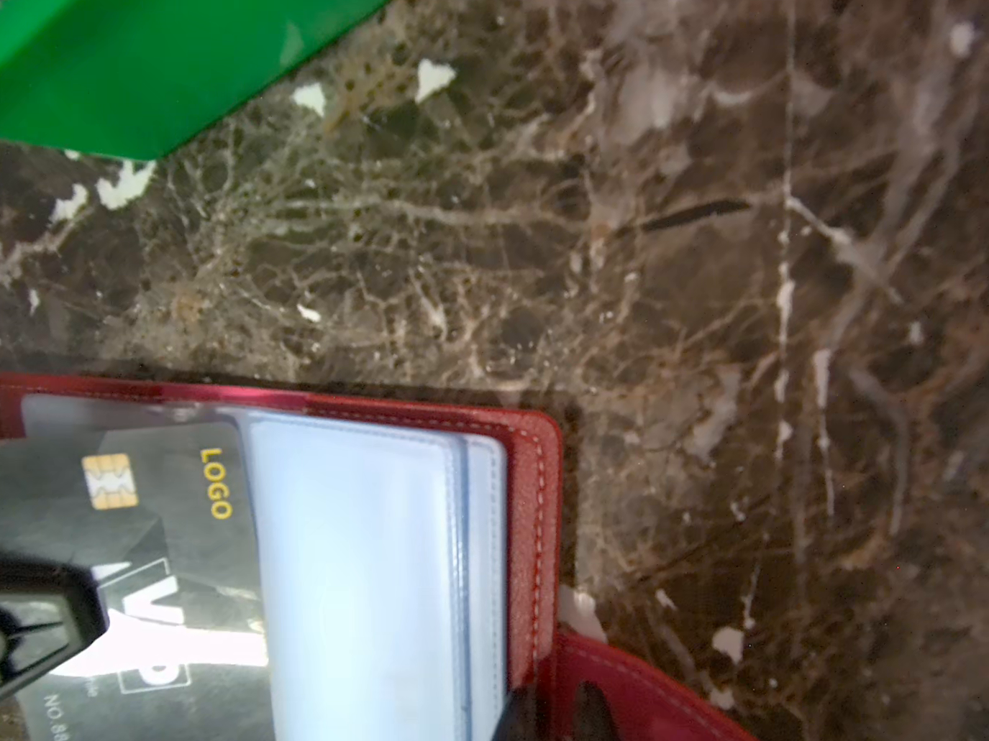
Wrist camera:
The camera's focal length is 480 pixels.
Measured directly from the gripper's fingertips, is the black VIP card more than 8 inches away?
No.
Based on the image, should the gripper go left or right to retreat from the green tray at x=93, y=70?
Right.
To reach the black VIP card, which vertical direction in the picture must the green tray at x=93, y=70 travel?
Down.
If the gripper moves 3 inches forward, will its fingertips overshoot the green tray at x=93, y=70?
Yes.
